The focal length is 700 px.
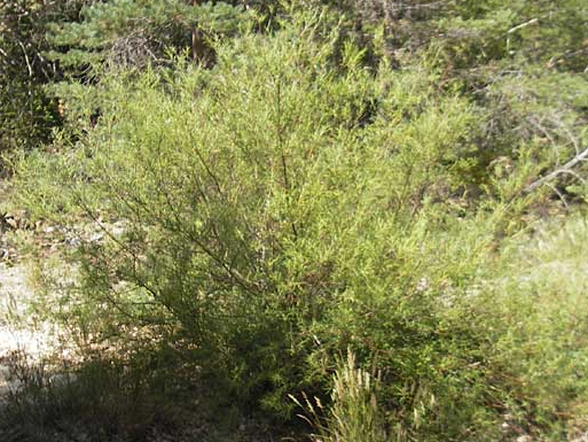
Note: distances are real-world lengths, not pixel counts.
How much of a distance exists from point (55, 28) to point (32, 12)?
1.84 meters

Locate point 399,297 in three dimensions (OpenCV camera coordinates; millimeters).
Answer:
(576, 420, 3831)

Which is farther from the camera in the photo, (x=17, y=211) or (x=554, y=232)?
(x=17, y=211)

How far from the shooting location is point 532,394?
428 centimetres

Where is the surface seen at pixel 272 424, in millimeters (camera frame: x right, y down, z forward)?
(-142, 1317, 4530)

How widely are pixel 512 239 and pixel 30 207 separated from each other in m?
3.00

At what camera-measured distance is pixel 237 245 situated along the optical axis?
4.04 m

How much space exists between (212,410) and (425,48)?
5.98 metres

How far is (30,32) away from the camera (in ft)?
32.4

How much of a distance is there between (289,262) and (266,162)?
74 centimetres

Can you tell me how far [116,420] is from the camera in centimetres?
398

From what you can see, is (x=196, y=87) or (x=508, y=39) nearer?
(x=196, y=87)

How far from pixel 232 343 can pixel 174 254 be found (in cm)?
63

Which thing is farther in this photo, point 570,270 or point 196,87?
point 570,270

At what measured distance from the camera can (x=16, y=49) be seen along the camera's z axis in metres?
10.1

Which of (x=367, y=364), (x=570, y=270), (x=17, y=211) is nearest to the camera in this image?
(x=367, y=364)

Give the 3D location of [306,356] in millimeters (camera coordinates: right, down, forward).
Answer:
(73, 783, 4044)

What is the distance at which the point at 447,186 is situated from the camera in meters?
5.89

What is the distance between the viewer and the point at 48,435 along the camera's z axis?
3725 millimetres

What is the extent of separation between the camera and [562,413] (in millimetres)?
4300

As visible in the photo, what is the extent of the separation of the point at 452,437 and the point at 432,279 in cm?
102

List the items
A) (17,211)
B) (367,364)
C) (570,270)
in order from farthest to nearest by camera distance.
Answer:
(17,211) > (570,270) > (367,364)

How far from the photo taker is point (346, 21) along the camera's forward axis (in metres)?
8.64
